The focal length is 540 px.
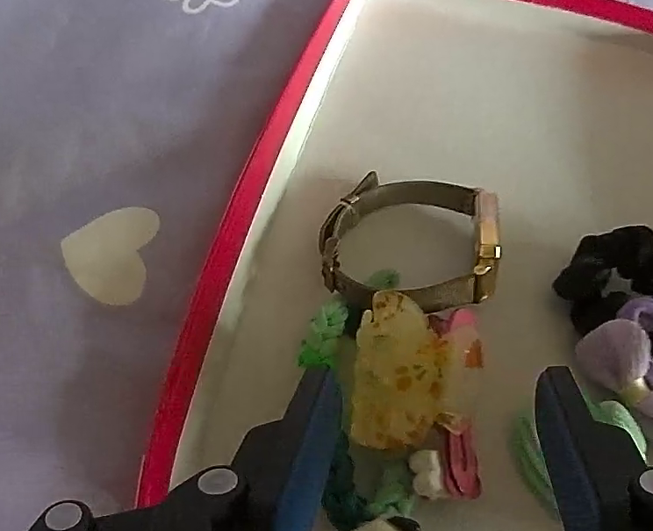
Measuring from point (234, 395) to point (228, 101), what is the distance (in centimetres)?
12.1

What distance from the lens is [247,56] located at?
0.759 ft

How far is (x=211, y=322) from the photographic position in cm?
16.1

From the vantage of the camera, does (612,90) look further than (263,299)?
Yes

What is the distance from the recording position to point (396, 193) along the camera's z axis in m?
0.195

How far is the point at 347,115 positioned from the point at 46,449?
17.4cm

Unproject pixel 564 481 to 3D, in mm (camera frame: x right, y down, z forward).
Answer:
(41, 40, 85)

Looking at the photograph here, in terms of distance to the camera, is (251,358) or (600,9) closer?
(251,358)

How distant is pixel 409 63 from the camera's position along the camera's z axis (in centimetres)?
24.4

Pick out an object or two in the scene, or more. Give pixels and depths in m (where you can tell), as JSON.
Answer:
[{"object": "lilac flowered bedsheet", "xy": [111, 60], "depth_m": 0.227}, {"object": "red tray", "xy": [253, 226], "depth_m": 0.184}, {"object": "flat green hair clip", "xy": [534, 445]}]

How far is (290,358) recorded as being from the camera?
169mm

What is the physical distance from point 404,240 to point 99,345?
0.111 meters

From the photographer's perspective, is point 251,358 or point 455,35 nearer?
point 251,358

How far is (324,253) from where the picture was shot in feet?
0.590

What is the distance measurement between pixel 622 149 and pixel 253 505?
0.218m

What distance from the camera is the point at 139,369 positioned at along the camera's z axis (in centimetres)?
16.0

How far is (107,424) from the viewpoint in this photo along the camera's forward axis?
15.0cm

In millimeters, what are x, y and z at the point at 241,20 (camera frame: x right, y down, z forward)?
(-45, -117, 244)
